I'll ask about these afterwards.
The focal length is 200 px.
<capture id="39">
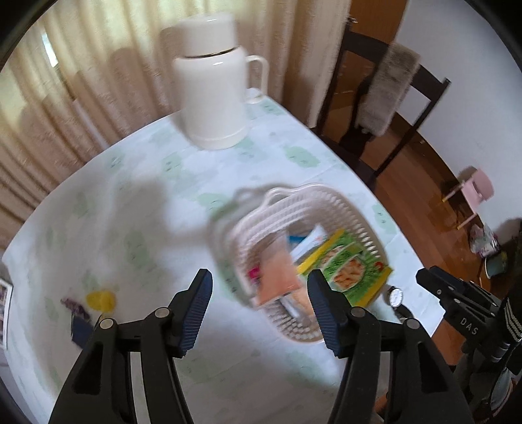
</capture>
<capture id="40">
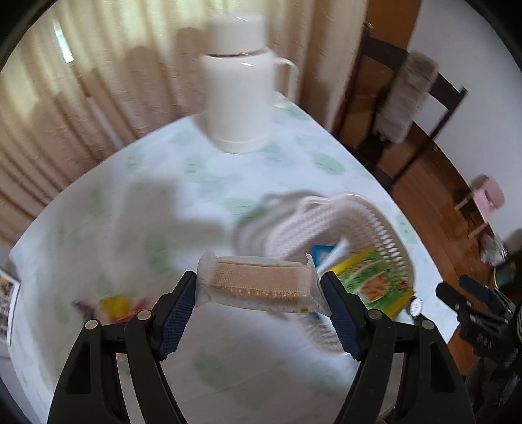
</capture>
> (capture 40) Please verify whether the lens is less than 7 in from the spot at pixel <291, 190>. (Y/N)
N
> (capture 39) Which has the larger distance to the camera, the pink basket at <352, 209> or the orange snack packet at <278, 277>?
Of the pink basket at <352, 209> and the orange snack packet at <278, 277>, the camera is farther from the pink basket.
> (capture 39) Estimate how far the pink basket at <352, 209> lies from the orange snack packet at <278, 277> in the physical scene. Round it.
The estimated distance from the pink basket at <352, 209> to the orange snack packet at <278, 277> is 5 in.
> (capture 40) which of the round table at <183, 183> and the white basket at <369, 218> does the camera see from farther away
When the round table at <183, 183> and the white basket at <369, 218> are compared by camera distance, the farther is the round table.
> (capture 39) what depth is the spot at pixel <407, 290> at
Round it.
The camera sees the spot at pixel <407, 290> at a depth of 10 in.
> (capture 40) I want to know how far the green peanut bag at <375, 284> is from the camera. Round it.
The green peanut bag at <375, 284> has a depth from the camera of 8 in.
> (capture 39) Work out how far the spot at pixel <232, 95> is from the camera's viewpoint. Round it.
Relative to the camera, the spot at pixel <232, 95> sits at a depth of 11 in.
